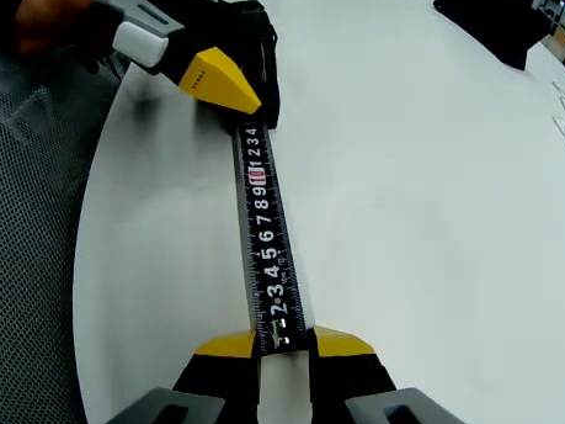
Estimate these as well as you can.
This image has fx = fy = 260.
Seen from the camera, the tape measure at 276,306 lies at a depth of 118 millimetres.
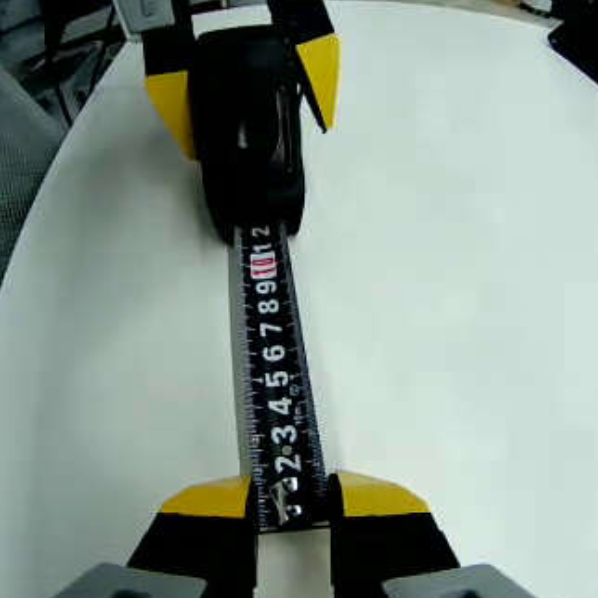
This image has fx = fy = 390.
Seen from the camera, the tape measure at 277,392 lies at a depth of 132 millimetres.
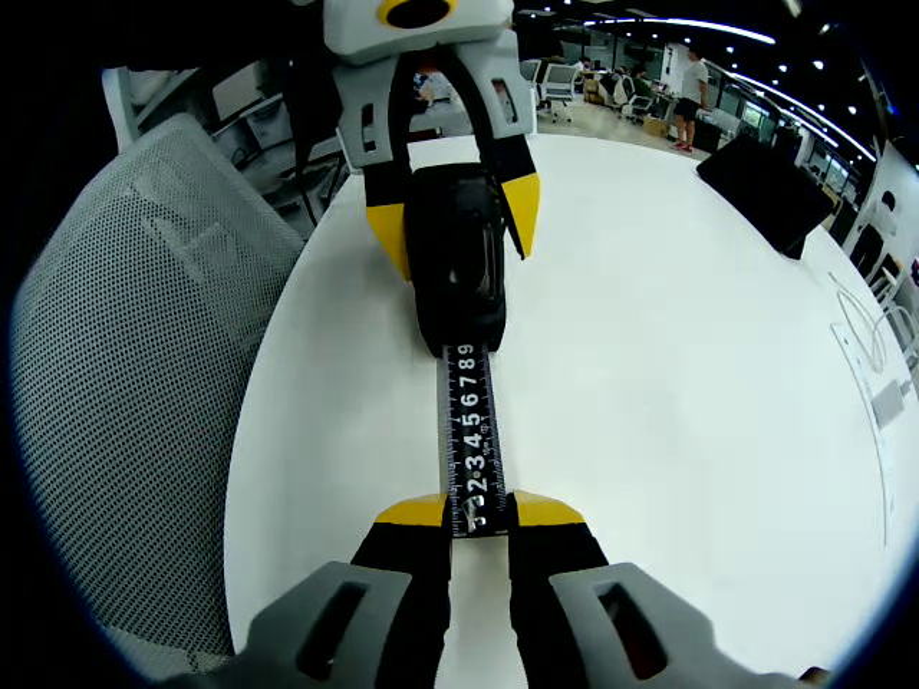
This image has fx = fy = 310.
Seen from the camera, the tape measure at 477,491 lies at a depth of 115 millimetres.
